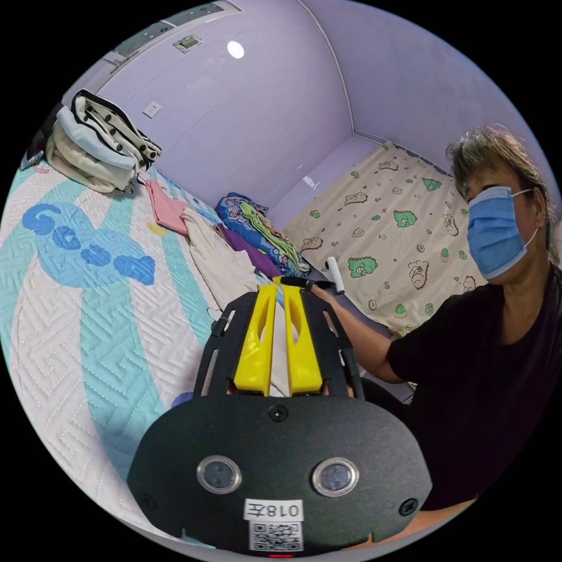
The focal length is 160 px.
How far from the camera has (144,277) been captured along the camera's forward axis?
8.92 inches

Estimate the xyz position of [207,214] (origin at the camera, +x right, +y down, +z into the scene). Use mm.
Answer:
(-631, -591, 1218)

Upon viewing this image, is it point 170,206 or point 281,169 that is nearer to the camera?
point 170,206

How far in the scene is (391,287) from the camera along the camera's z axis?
53.59 inches

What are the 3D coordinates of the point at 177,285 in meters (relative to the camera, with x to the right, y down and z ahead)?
(-0.211, 0.000, 0.291)

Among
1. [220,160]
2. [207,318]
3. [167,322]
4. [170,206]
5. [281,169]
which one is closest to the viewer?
[167,322]

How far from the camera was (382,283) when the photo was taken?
140.3cm

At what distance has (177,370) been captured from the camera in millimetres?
160

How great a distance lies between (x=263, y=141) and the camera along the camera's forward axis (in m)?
1.403

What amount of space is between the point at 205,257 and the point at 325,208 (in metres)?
1.693

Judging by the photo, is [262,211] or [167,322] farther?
[262,211]

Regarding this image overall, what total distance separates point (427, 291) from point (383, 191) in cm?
118.8

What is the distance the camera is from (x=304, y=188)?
79.03 inches

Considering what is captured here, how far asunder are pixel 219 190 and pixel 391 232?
1.879m

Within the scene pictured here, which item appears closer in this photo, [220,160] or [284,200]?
[220,160]

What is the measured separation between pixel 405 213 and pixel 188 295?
79.42 inches

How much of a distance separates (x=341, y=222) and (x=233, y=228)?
3.684ft

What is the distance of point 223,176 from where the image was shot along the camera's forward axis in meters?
1.464

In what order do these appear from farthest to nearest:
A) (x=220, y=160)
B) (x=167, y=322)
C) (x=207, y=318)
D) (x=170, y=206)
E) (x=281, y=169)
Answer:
(x=281, y=169) > (x=220, y=160) > (x=170, y=206) > (x=207, y=318) > (x=167, y=322)

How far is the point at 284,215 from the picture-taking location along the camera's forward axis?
2023 millimetres

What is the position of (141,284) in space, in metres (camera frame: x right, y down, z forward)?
(-0.230, -0.001, 0.210)

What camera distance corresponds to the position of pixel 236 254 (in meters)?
0.753

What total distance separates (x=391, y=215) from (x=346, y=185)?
0.658 metres
